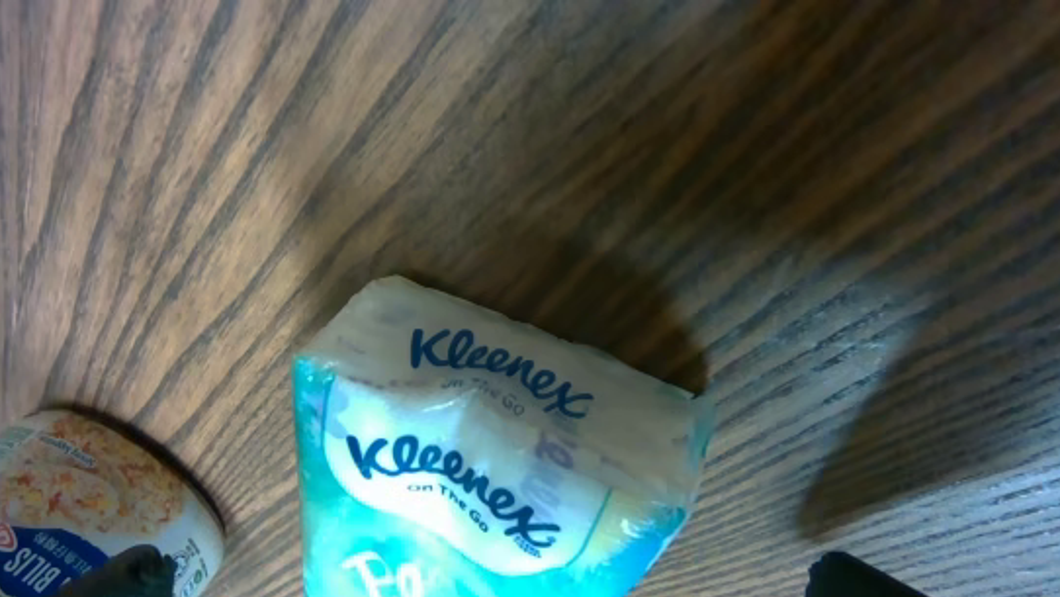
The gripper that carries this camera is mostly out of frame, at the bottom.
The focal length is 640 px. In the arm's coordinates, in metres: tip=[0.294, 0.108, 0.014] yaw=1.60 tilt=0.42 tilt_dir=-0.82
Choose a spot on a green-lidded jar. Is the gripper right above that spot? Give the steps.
Green-lidded jar: at (32, 539)
Spot straight below the gripper: (503, 582)
Gap right in the picture ~ -0.105 m
Gap up in the picture ~ -0.031 m (as if seen from straight overhead; perspective puts the point's pixel above the landing spot)
Picture right, in the arm's axes = (cos(yaw), sin(yaw)) = (cos(1.60), sin(1.60)) = (-0.029, 1.000)
Picture up, in the arm's axes = (-sin(yaw), cos(yaw)) = (-1.000, -0.029)
Move = gap right * picture right + gap up * picture up = -0.105 * (-0.029, 1.000) + (-0.031) * (-1.000, -0.029) = (0.034, -0.104) m
New position = tip + move = (0.294, 0.108) + (0.034, -0.104) = (0.328, 0.004) m
Distance to move = sqrt(0.034**2 + (-0.104)**2) = 0.109 m
Lined up (within 0.02 m)? 0.109 >= 0.02, so no
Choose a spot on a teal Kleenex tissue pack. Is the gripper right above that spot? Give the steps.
Teal Kleenex tissue pack: at (482, 513)
Spot straight below the gripper: (503, 582)
Gap right in the picture ~ -0.002 m
Gap up in the picture ~ 0.019 m
Picture right, in the arm's axes = (cos(yaw), sin(yaw)) = (cos(1.60), sin(1.60)) = (-0.029, 1.000)
Picture up, in the arm's axes = (-sin(yaw), cos(yaw)) = (-1.000, -0.029)
Move = gap right * picture right + gap up * picture up = -0.002 * (-0.029, 1.000) + 0.019 * (-1.000, -0.029) = (-0.019, -0.003) m
New position = tip + move = (0.294, 0.108) + (-0.019, -0.003) = (0.275, 0.105) m
Distance to move = sqrt((-0.019)**2 + (-0.003)**2) = 0.019 m
Lined up (within 0.02 m)? 0.019 < 0.02, so yes
